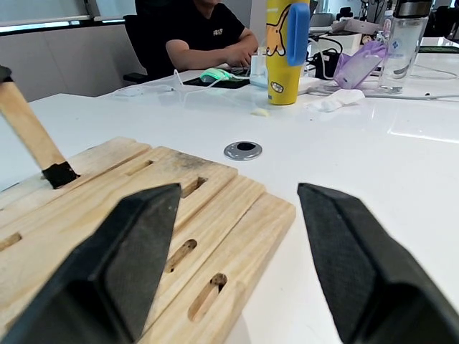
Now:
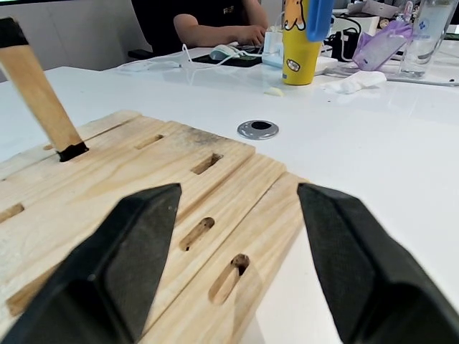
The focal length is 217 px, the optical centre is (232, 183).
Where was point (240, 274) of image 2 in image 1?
[219, 292]
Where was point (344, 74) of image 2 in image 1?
[326, 93]
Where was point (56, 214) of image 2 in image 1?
[50, 242]
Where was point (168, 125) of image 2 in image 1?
[158, 150]
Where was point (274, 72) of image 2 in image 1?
[261, 92]
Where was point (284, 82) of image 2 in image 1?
[270, 103]
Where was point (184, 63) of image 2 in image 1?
[176, 86]
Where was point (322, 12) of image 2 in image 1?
[298, 40]
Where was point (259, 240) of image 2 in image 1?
[237, 259]
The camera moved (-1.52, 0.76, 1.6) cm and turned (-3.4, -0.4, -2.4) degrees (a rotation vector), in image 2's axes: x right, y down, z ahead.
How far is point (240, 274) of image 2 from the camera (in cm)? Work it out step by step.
Match in image 1: (219, 292)
Lens distortion: small
Without the rotation = (219, 292) rotated by (3.4, 0.4, 2.4) degrees = (217, 276)
Shift in x = 217 − 240 = -23 px
Pixels from centre = 217 − 232 = -15 px
Depth = (focal length × move right − pixels from centre × move ahead) ÷ shift = (217 × (-1.52) − (-15) × 1.6) ÷ (-23) = (-329.84 − (-24)) ÷ (-23) = -305.84 ÷ (-23) = 13.3 cm
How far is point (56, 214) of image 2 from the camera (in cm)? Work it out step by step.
Match in image 1: (50, 242)
Lens distortion: small
Without the rotation = (50, 242) rotated by (3.4, 0.4, 2.4) degrees = (53, 221)
Shift in y = 221 − 214 = 7 px, too small to triangulate
Estimated depth ≈ 15.6 cm
